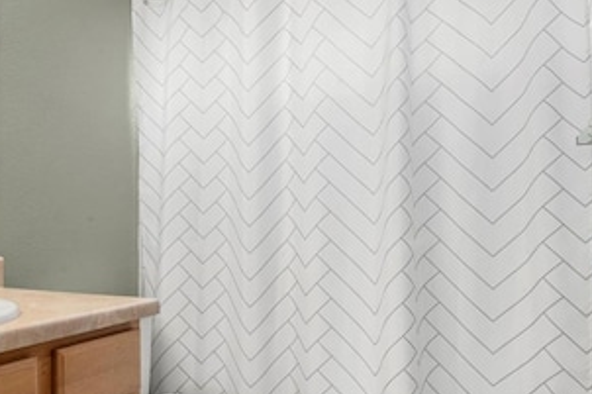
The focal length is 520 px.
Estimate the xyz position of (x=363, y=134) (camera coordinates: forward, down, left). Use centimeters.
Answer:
(184, -20, -20)

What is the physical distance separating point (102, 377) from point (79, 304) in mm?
186

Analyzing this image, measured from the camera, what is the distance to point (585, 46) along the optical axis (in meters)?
1.70

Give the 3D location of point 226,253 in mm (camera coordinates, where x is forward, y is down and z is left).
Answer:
(1951, 219, 275)

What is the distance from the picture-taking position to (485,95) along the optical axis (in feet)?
5.84

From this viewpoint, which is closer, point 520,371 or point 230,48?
point 520,371

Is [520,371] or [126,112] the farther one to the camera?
[126,112]

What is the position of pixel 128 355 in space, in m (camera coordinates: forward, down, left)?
(1.11, 0.36, 0.38)

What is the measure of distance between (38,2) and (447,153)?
4.54 ft

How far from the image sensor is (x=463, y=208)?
1759 mm

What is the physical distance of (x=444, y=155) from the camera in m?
1.80

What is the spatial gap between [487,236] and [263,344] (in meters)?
0.82

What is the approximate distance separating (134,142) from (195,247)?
508mm

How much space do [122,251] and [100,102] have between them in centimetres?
57

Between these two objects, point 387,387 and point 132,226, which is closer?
point 387,387

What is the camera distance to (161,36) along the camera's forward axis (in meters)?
2.10

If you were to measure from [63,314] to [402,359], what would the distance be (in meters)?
1.12

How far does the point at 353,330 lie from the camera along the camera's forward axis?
5.90ft

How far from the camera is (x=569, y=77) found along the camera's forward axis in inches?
67.4

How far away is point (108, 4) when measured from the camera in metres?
1.95

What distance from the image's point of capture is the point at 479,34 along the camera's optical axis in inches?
71.0
